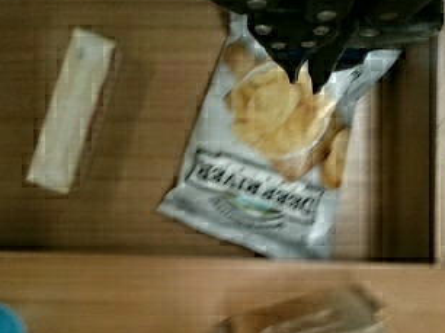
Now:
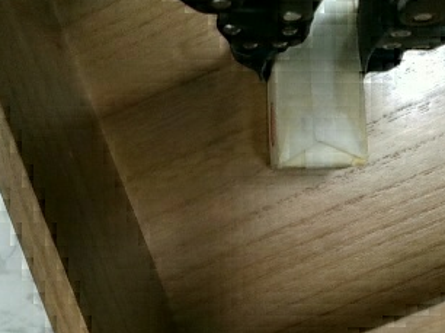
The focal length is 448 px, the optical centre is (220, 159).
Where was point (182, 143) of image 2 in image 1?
[11, 147]
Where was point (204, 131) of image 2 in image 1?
[25, 146]
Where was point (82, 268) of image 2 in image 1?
out of view
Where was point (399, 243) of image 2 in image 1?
[94, 242]
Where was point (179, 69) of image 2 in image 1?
[26, 110]
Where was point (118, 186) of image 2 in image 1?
out of view
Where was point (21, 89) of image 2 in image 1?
out of view
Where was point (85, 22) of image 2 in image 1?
out of view
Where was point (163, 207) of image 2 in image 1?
out of view
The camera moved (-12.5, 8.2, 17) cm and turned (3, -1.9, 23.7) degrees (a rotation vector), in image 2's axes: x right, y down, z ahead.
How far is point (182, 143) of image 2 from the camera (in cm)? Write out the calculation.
Match in image 1: (11, 147)
Lens distortion: small
Without the rotation = (11, 147) rotated by (-3, 1.9, -23.7) degrees = (45, 251)
Parallax in x = 45 - 182 = -137 px
Pixels from centre = 45 - 220 = -175 px
Depth = (focal length * move right - pixels from centre * move ahead) / parallax = (448 * (-12.5) - (-175) * 17) / (-137) = (-5600 - (-2975)) / (-137) = -2625 / (-137) = 19.2 cm
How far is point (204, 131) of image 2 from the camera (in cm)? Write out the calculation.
Match in image 1: (25, 146)
Lens distortion: small
Without the rotation = (25, 146) rotated by (-3, 1.9, -23.7) degrees = (57, 245)
Parallax in x = 57 - 204 = -147 px
Pixels from centre = 57 - 220 = -163 px
Depth = (focal length * move right - pixels from centre * move ahead) / parallax = (448 * (-12.5) - (-163) * 17) / (-147) = (-5600 - (-2771)) / (-147) = -2829 / (-147) = 19.2 cm
